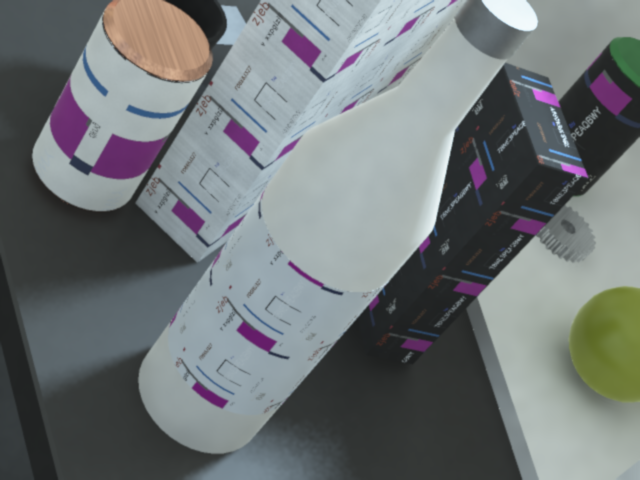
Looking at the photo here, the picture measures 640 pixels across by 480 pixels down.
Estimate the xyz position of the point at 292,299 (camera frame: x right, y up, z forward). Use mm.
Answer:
(-13, -28, 605)

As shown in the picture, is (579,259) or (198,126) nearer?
(198,126)

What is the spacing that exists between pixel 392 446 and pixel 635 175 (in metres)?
0.446

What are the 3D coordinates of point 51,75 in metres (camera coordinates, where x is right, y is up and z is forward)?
(-0.175, 0.107, 0.825)

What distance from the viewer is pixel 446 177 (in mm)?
766

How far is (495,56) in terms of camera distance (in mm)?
530

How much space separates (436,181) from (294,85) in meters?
0.145

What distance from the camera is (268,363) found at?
63.7 centimetres

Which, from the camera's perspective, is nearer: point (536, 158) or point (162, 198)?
point (536, 158)

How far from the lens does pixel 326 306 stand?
1.990ft

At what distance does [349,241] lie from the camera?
1.889 ft

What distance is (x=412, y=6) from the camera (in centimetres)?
71.8

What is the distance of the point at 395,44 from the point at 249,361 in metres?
0.232

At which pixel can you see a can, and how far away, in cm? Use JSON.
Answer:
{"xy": [605, 108], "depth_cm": 96.0}

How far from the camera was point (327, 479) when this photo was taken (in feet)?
2.372

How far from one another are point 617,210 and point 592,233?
5.5 cm

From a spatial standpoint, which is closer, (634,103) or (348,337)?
(348,337)

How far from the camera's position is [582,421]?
849 millimetres
